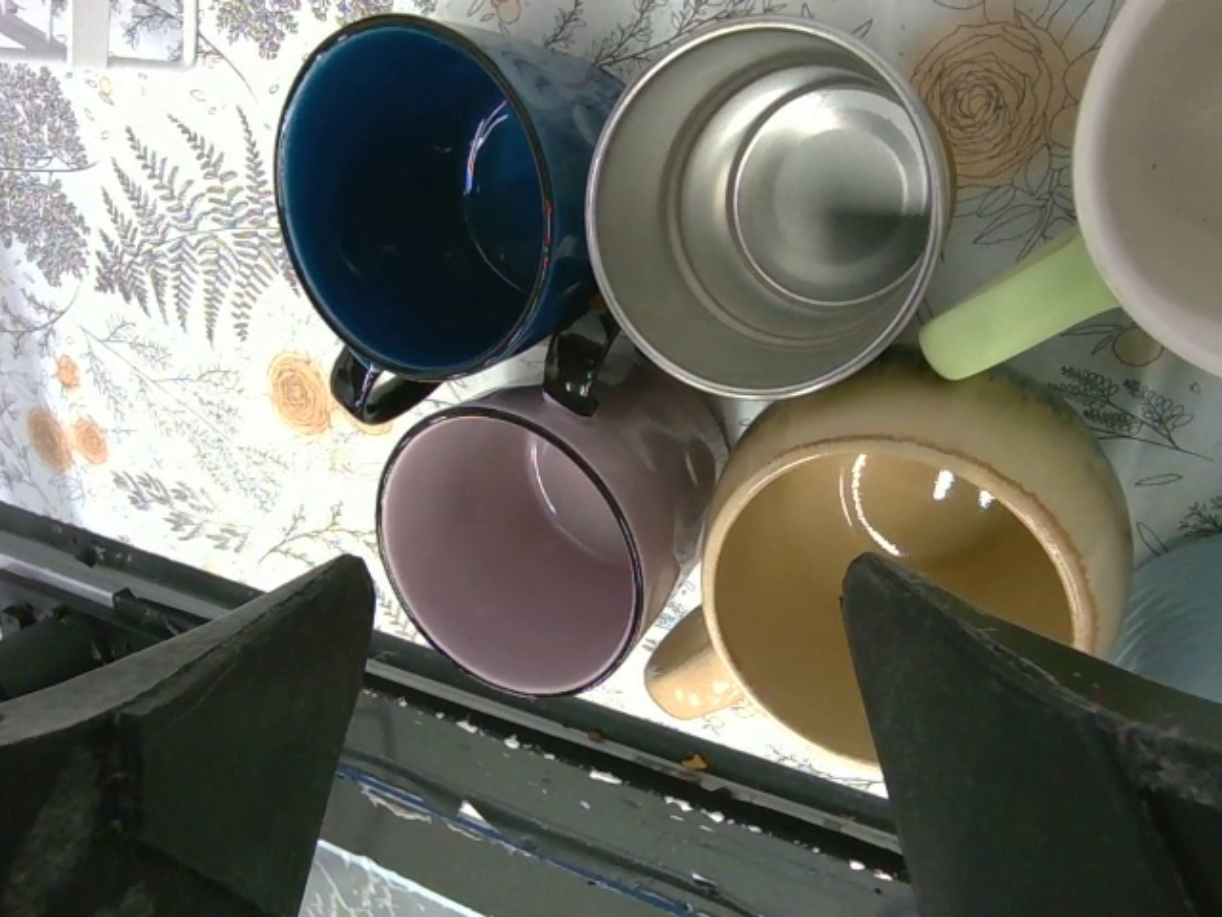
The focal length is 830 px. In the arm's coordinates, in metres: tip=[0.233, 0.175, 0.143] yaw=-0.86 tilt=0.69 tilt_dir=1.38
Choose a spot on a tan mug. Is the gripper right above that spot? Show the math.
Tan mug: pixel (965, 516)
Going straight down, the gripper lands at: (725, 464)
Gap right in the picture ~ 0.052 m
Gap up in the picture ~ -0.032 m
Picture right, in the arm's axes = (cos(yaw), sin(yaw)) = (cos(-0.86), sin(-0.86)) = (0.652, -0.758)
Picture up, in the arm's axes = (-sin(yaw), cos(yaw)) = (0.758, 0.652)
Move = gap right * picture right + gap up * picture up = 0.052 * (0.652, -0.758) + (-0.032) * (0.758, 0.652) = (0.010, -0.060) m
Target = tip + move = (0.233, 0.175) + (0.010, -0.060) = (0.243, 0.115) m
Length of the move = sqrt(0.010**2 + (-0.060)**2) = 0.061 m
Lined up (within 0.02 m)? 0.061 >= 0.02, so no
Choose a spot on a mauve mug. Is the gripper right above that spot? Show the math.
Mauve mug: pixel (545, 501)
Going straight down, the gripper lands at: (725, 464)
Gap right in the picture ~ -0.089 m
Gap up in the picture ~ -0.049 m
Picture right, in the arm's axes = (cos(yaw), sin(yaw)) = (cos(-0.86), sin(-0.86)) = (0.652, -0.758)
Picture up, in the arm's axes = (-sin(yaw), cos(yaw)) = (0.758, 0.652)
Move = gap right * picture right + gap up * picture up = -0.089 * (0.652, -0.758) + (-0.049) * (0.758, 0.652) = (-0.095, 0.036) m
Target = tip + move = (0.233, 0.175) + (-0.095, 0.036) = (0.138, 0.211) m
Length of the move = sqrt((-0.095)**2 + 0.036**2) = 0.102 m
Lined up (within 0.02 m)? 0.102 >= 0.02, so no
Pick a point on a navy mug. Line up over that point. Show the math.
Navy mug: pixel (443, 115)
Going straight down, the gripper lands at: (725, 464)
Gap right in the picture ~ -0.110 m
Gap up in the picture ~ 0.083 m
Picture right, in the arm's axes = (cos(yaw), sin(yaw)) = (cos(-0.86), sin(-0.86)) = (0.652, -0.758)
Picture up, in the arm's axes = (-sin(yaw), cos(yaw)) = (0.758, 0.652)
Move = gap right * picture right + gap up * picture up = -0.110 * (0.652, -0.758) + 0.083 * (0.758, 0.652) = (-0.009, 0.137) m
Target = tip + move = (0.233, 0.175) + (-0.009, 0.137) = (0.224, 0.312) m
Length of the move = sqrt((-0.009)**2 + 0.137**2) = 0.137 m
Lined up before the move (within 0.02 m)? 0.137 >= 0.02, so no
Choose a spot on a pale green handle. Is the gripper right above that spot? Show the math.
Pale green handle: pixel (1051, 295)
Going straight down, the gripper lands at: (725, 464)
Gap right in the picture ~ 0.065 m
Gap up in the picture ~ 0.046 m
Picture right, in the arm's axes = (cos(yaw), sin(yaw)) = (cos(-0.86), sin(-0.86)) = (0.652, -0.758)
Picture up, in the arm's axes = (-sin(yaw), cos(yaw)) = (0.758, 0.652)
Move = gap right * picture right + gap up * picture up = 0.065 * (0.652, -0.758) + 0.046 * (0.758, 0.652) = (0.077, -0.019) m
Target = tip + move = (0.233, 0.175) + (0.077, -0.019) = (0.310, 0.156) m
Length of the move = sqrt(0.077**2 + (-0.019)**2) = 0.079 m
Lined up (within 0.02 m)? 0.079 >= 0.02, so no
